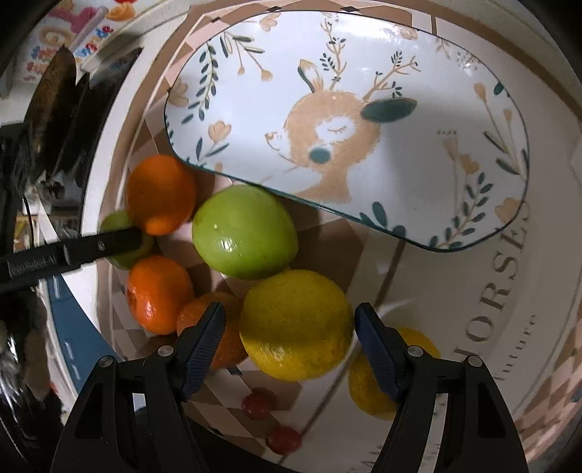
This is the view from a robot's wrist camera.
Input: Please state which is smaller in reality, the green apple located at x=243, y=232 or the dark red fruit located at x=259, y=403.
Output: the dark red fruit
Input: Is the oval patterned plate located at x=356, y=117 down or up from the green apple as it appears in the image?
Output: up
Input: To get to the oval patterned plate located at x=356, y=117, does the dark red fruit located at x=259, y=403 need to travel up or down in the frame?
Output: up
Input: Quick one: is the green apple farther from the lens than the dark red fruit located at x=259, y=403, or closer?
Output: closer
